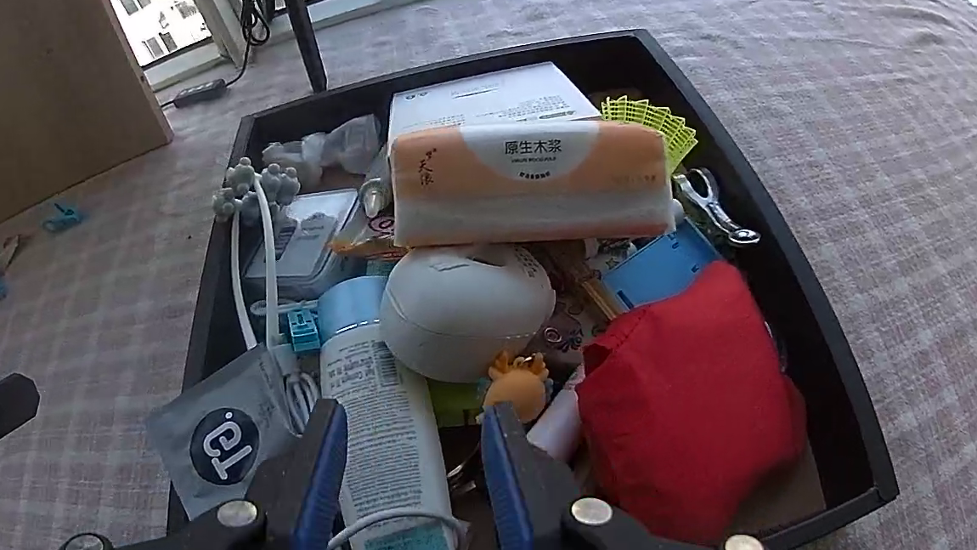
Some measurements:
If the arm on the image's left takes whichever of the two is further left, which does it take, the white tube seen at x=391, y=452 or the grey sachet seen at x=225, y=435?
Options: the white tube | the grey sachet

the grey sachet

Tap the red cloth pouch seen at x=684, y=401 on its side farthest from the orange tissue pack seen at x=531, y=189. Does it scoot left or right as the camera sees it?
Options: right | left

left

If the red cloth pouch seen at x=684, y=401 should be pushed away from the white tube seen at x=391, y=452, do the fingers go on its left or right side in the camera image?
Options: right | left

left

